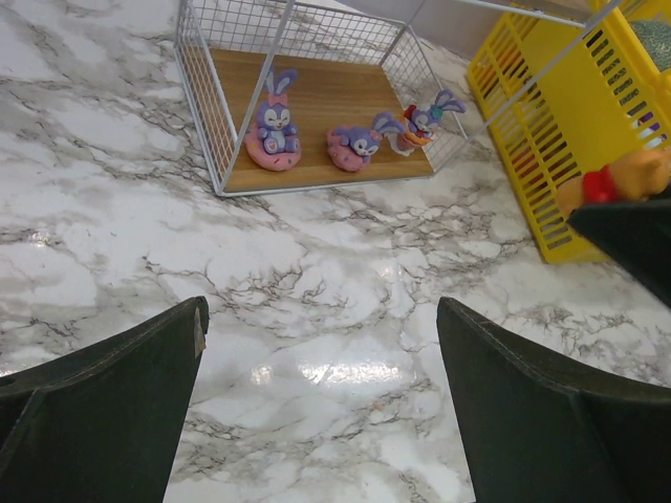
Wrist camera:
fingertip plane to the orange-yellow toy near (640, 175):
6.3 centimetres.
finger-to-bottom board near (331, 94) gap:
43.8 centimetres.
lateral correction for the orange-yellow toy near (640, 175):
Right.
